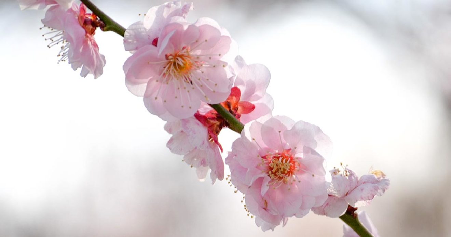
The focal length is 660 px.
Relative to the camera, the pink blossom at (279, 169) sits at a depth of 167 mm.
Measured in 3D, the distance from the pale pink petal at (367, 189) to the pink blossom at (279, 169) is 22 mm.
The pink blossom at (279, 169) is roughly 28 mm across.
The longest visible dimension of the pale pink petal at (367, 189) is 12 mm.
